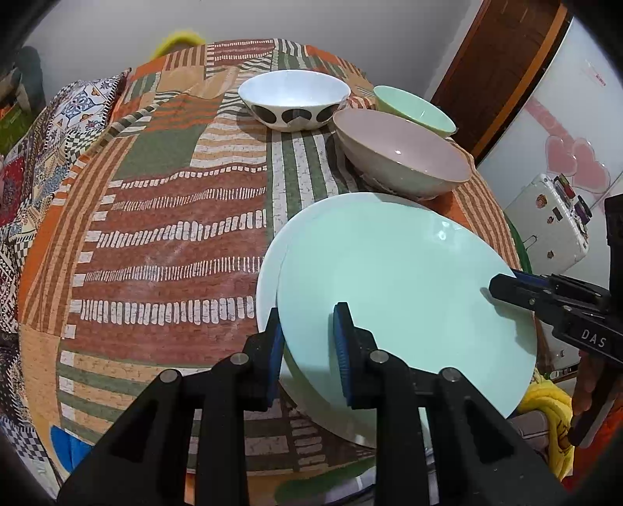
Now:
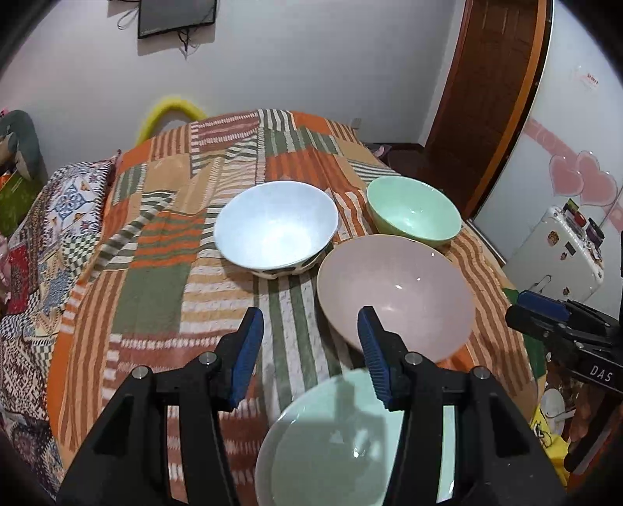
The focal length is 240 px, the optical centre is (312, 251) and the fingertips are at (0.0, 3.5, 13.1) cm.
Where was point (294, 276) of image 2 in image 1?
[307, 130]
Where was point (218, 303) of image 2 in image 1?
[231, 146]
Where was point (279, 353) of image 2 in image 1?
[291, 177]
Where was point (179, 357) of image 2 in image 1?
[184, 186]
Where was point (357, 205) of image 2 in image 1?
[363, 104]
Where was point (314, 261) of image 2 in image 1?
[326, 119]
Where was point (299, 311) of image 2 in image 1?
[311, 149]
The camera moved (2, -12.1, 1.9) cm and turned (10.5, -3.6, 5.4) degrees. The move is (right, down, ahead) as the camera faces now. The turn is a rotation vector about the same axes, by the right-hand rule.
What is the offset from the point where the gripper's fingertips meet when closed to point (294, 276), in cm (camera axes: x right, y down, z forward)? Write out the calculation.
Match in image 1: (307, 130)
Lens distortion: too large to triangulate
Depth ≈ 26.6 cm
Right of the camera = (x - centre x) × depth / focal length = (294 - 312) × 26.6 / 240 = -2.0 cm
Down from the camera = (y - centre y) × depth / focal length = (276 - 251) × 26.6 / 240 = 2.8 cm
Offset = (right, down, depth) - fingertips = (-2.0, 2.8, 26.6) - (0.0, 3.5, 13.1) = (-2.0, -0.7, 13.5) cm
If I closed now, would that point be between the fingertips? no
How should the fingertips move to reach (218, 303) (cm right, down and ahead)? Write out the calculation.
Match in image 1: (231, 146)
Lens distortion: too large to triangulate
Depth ≈ 24.5 cm
Right of the camera ≈ -10.3 cm
Down from the camera ≈ 5.7 cm
Offset = (right, down, depth) - fingertips = (-10.3, 5.7, 24.5) - (0.0, 3.5, 13.1) = (-10.3, 2.2, 11.4) cm
If I closed now, would that point be between the fingertips? no
